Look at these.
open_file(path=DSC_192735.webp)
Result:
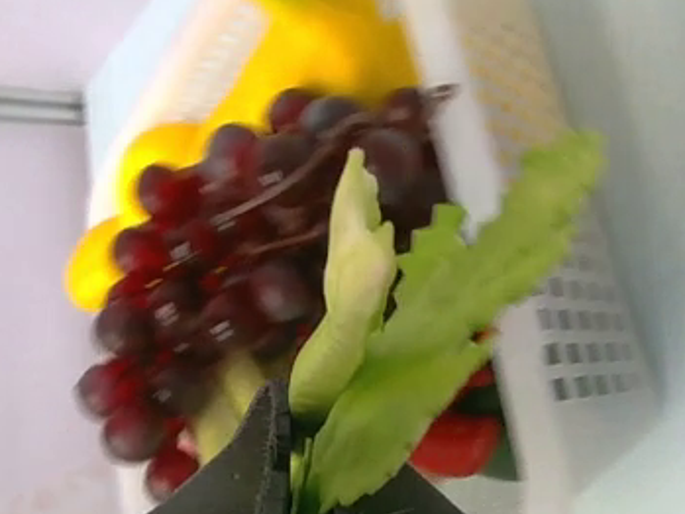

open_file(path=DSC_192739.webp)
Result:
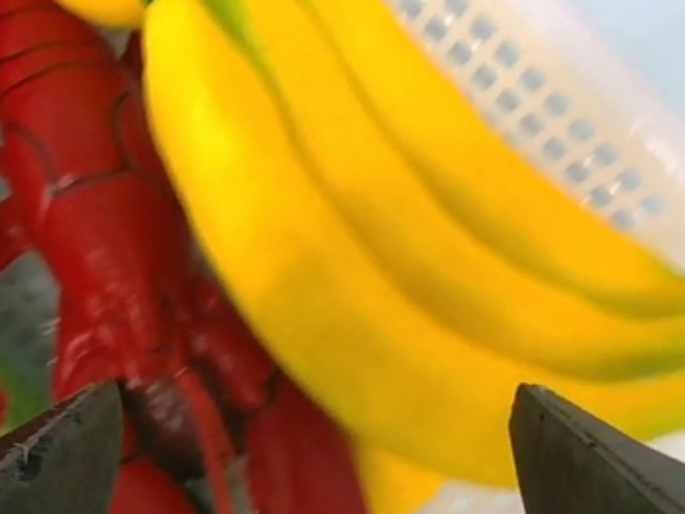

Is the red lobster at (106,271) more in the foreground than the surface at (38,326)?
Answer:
yep
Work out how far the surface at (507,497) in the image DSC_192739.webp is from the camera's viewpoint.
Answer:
about 24 cm
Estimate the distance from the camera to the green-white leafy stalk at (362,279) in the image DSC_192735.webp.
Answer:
about 10 cm
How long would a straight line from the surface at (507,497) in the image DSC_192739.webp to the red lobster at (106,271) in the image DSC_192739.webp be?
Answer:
about 14 cm
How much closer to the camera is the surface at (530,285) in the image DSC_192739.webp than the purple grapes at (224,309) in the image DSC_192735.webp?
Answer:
3 cm
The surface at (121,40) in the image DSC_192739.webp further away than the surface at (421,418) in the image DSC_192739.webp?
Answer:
yep
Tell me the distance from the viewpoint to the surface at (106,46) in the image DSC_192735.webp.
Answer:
about 79 cm
